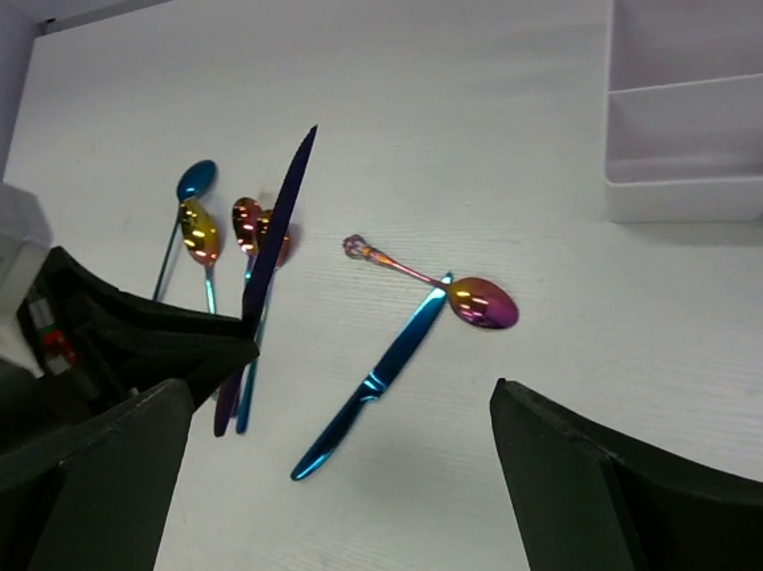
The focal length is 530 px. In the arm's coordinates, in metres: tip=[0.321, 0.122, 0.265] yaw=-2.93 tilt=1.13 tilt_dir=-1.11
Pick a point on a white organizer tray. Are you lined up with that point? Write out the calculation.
White organizer tray: pixel (690, 119)
Where the gripper would land if it went straight down: (511, 413)
Error right in the picture ≈ 0.126 m
Error up in the picture ≈ 0.166 m
Picture right, in the arm's axes = (cos(yaw), sin(yaw)) = (cos(-2.93), sin(-2.93)) = (-0.978, -0.210)
Picture up, in the arm's axes = (-sin(yaw), cos(yaw)) = (0.210, -0.978)
Move = error right × picture right + error up × picture up = 0.126 × (-0.978, -0.210) + 0.166 × (0.210, -0.978) = (-0.088, -0.189) m
New position = tip + move = (0.321, 0.122) + (-0.088, -0.189) = (0.233, -0.067) m
Length of the move = √((-0.088)² + (-0.189)²) = 0.208 m
Lined up (within 0.02 m)? 0.208 ≥ 0.02, so no
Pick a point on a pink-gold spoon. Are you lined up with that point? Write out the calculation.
Pink-gold spoon: pixel (482, 302)
Where the gripper would land if it went straight down: (511, 413)
Error right in the picture ≈ -0.012 m
Error up in the picture ≈ 0.080 m
Picture right, in the arm's axes = (cos(yaw), sin(yaw)) = (cos(-2.93), sin(-2.93)) = (-0.978, -0.210)
Picture up, in the arm's axes = (-sin(yaw), cos(yaw)) = (0.210, -0.978)
Move = error right × picture right + error up × picture up = -0.012 × (-0.978, -0.210) + 0.080 × (0.210, -0.978) = (0.029, -0.076) m
New position = tip + move = (0.321, 0.122) + (0.029, -0.076) = (0.350, 0.046) m
Length of the move = √(0.029² + (-0.076)²) = 0.081 m
Lined up (within 0.02 m)? 0.081 ≥ 0.02, so no
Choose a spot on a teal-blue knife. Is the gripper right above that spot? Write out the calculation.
Teal-blue knife: pixel (376, 380)
Where the gripper would land if it went straight down: (511, 413)
Error right in the picture ≈ -0.103 m
Error up in the picture ≈ 0.028 m
Picture right, in the arm's axes = (cos(yaw), sin(yaw)) = (cos(-2.93), sin(-2.93)) = (-0.978, -0.210)
Picture up, in the arm's axes = (-sin(yaw), cos(yaw)) = (0.210, -0.978)
Move = error right × picture right + error up × picture up = -0.103 × (-0.978, -0.210) + 0.028 × (0.210, -0.978) = (0.107, -0.006) m
New position = tip + move = (0.321, 0.122) + (0.107, -0.006) = (0.428, 0.116) m
Length of the move = √(0.107² + (-0.006)²) = 0.107 m
Lined up (within 0.02 m)? 0.107 ≥ 0.02, so no
